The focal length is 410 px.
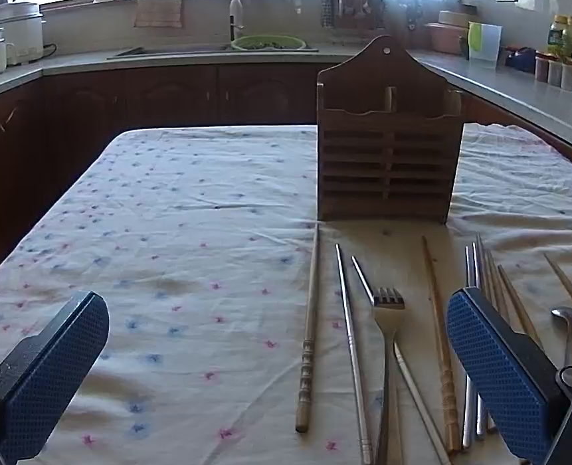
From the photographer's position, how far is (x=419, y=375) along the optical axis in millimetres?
243

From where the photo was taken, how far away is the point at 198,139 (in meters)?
0.65

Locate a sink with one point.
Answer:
(222, 48)

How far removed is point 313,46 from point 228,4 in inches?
19.14

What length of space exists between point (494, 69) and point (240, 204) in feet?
4.02

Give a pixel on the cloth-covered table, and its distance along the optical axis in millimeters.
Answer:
[175,243], 374 millimeters

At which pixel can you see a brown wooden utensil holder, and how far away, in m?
(388, 150), 0.380 m

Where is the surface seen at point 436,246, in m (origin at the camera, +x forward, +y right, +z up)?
(0.375, 0.144, -0.016)

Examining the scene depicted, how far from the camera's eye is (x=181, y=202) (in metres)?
0.45

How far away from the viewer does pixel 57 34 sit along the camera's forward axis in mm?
1692

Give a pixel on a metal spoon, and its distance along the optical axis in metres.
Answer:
(571,323), 0.265 metres

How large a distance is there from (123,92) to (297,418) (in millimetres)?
1418

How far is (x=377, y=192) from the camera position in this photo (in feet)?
1.33

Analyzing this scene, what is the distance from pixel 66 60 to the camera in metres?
1.45

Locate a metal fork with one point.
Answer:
(389, 376)

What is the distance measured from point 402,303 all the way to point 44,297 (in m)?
0.29

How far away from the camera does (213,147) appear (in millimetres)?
612

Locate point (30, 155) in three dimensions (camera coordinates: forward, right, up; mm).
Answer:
(1274, -936, 252)

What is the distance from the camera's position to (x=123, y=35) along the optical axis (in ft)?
5.64

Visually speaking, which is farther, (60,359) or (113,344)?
(113,344)

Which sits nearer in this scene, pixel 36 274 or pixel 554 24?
pixel 36 274

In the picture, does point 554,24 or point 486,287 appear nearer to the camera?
point 486,287
